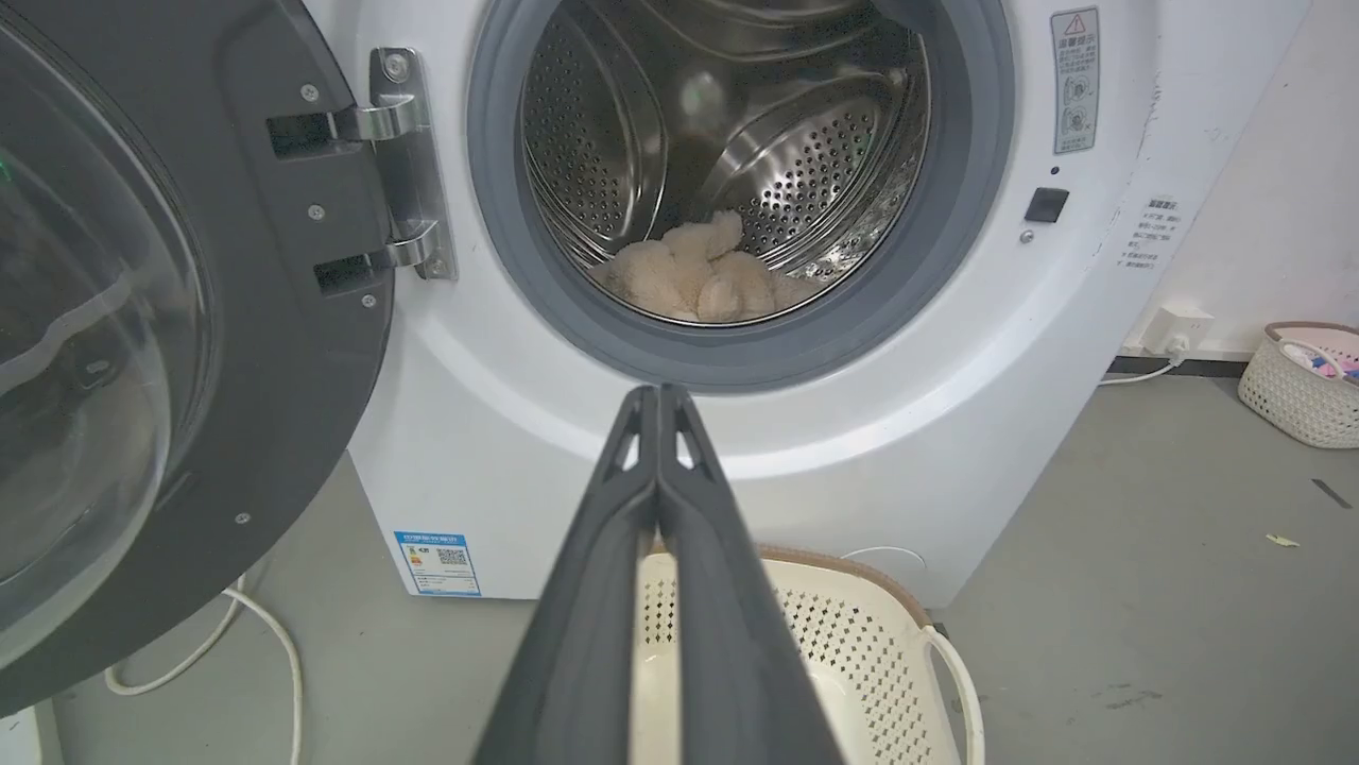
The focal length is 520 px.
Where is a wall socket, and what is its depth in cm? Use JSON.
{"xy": [1176, 322], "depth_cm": 95.9}
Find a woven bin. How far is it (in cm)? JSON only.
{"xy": [865, 635], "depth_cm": 49.7}
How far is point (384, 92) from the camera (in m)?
0.295
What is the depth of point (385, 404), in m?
0.407
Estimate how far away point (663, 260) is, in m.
0.532
